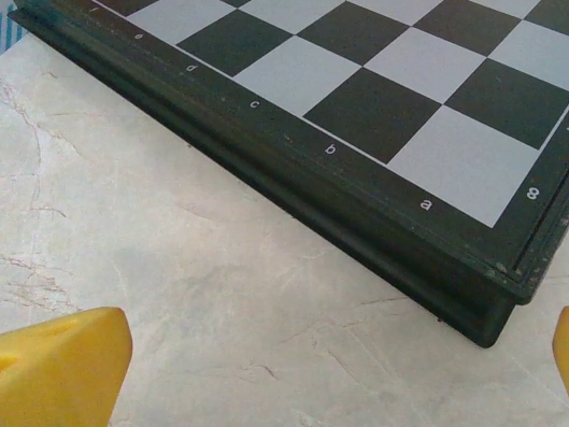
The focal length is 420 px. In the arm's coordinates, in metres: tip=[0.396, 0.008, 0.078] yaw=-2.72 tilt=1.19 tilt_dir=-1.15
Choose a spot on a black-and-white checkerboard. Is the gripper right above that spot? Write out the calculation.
Black-and-white checkerboard: pixel (453, 82)
Spot straight below the gripper: (337, 402)
Gap right in the image ≈ 0.047 m
Gap up in the image ≈ 0.110 m
Image right, in the arm's axes = (cos(yaw), sin(yaw)) = (cos(-2.72), sin(-2.72)) = (-0.912, -0.409)
Image up, in the arm's axes = (-sin(yaw), cos(yaw)) = (0.409, -0.912)
Move = gap right × image right + gap up × image up = 0.047 × (-0.912, -0.409) + 0.110 × (0.409, -0.912) = (0.002, -0.120) m
New position = tip + move = (0.396, 0.008) + (0.002, -0.120) = (0.398, -0.112) m
Distance to move = √(0.002² + (-0.120)²) = 0.120 m
Lined up (within 0.02 m)? 0.120 ≥ 0.02, so no
